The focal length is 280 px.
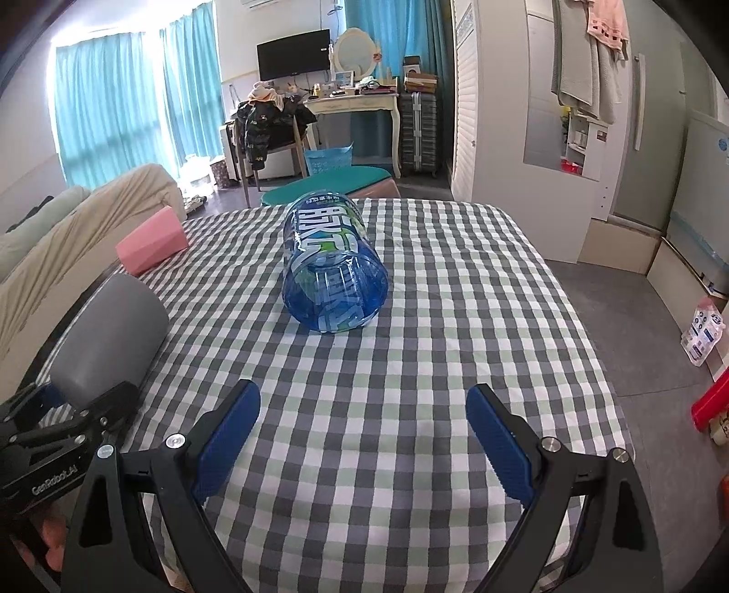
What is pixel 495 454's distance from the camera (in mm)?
79

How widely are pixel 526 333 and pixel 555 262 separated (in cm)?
126.7

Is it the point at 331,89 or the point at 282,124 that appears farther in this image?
the point at 331,89

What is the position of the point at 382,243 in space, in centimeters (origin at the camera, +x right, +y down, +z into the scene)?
(1.7, -6.5, 28.1)

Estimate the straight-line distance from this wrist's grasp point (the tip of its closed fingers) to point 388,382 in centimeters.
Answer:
3.9

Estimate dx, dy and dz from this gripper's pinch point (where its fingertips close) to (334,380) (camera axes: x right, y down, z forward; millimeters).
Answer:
(-20, 8, 39)

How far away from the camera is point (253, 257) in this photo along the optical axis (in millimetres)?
286

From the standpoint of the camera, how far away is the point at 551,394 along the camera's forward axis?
144 millimetres

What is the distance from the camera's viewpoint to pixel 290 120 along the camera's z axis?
1450mm

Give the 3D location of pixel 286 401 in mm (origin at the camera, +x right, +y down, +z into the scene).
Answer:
(-46, 56, 157)

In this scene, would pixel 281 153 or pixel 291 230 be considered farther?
pixel 281 153

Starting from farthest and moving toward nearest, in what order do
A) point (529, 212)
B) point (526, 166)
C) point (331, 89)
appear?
point (331, 89) > point (529, 212) > point (526, 166)

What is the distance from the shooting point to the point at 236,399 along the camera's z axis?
9.0 cm

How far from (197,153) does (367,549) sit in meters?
3.861

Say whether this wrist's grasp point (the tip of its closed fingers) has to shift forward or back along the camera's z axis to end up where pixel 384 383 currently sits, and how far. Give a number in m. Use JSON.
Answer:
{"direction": "forward", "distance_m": 0.035}

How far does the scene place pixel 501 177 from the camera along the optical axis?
943mm

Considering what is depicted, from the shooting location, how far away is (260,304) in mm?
224

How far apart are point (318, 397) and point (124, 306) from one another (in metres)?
0.154

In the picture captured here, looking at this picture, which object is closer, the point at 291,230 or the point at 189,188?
the point at 291,230

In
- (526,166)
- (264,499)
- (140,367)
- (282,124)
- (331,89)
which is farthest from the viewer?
(331,89)

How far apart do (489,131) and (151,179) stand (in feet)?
5.528

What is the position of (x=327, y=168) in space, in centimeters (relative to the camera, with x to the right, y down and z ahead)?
(-25.7, -96.5, 177.3)

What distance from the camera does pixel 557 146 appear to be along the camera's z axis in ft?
2.582

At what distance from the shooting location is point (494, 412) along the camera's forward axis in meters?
0.087

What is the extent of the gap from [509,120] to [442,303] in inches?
40.11

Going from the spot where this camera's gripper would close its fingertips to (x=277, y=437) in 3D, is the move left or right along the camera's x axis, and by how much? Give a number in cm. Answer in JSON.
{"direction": "left", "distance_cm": 5.0}

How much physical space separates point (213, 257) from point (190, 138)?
11.831ft
